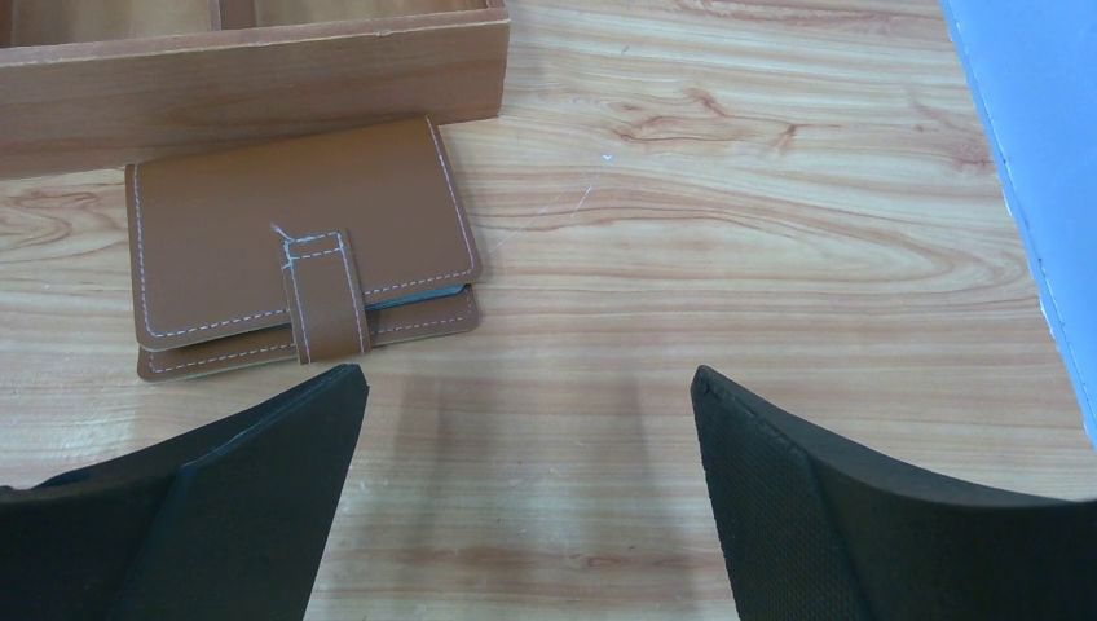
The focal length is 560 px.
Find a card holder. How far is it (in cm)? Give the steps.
Pixel: (307, 255)
Edges: (133, 278), (468, 224)
Span in the image = √((468 − 133)² + (278 − 224)²) = 339 px
Physical span ≈ 10.3 cm
Distance = focal length × physical span / span in the image = 560 × 10.3 / 339 = 17.0 cm
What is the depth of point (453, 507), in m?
0.173
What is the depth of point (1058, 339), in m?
0.228
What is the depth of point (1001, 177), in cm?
25.6
